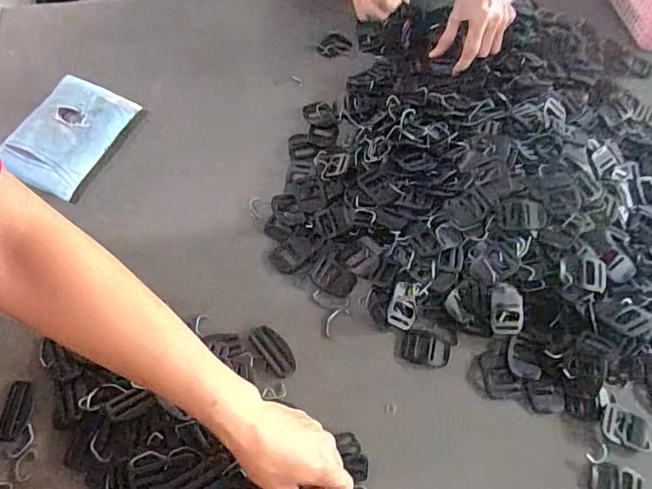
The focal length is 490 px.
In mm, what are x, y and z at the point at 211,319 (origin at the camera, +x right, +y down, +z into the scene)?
(-122, 80, 504)

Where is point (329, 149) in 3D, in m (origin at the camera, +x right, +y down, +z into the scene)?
(0.002, -0.117, 0.633)

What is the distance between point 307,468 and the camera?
0.360 meters

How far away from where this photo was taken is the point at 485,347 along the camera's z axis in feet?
1.704

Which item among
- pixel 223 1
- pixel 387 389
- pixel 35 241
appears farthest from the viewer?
pixel 223 1

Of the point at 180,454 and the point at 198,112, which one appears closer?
the point at 180,454

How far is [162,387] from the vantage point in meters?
0.331

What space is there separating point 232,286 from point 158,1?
50.0 cm

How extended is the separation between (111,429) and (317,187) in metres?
0.351

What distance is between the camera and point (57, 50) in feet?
2.325

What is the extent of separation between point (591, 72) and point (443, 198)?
348 mm

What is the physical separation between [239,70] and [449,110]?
0.946ft

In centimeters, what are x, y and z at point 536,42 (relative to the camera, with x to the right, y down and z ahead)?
(30.5, -29.4, 79.5)

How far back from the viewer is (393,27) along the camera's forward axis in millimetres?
723

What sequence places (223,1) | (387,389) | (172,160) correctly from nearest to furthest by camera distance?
(387,389) → (172,160) → (223,1)

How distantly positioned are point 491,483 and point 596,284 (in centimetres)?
23.4

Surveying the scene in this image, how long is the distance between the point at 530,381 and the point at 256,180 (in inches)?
14.61

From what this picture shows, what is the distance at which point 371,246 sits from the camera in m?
0.562

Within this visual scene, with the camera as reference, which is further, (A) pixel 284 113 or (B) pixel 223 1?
(B) pixel 223 1

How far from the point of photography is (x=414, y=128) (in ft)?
2.042

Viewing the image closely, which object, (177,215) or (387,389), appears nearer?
(387,389)

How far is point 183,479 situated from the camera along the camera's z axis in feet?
1.352

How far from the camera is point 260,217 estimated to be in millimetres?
577
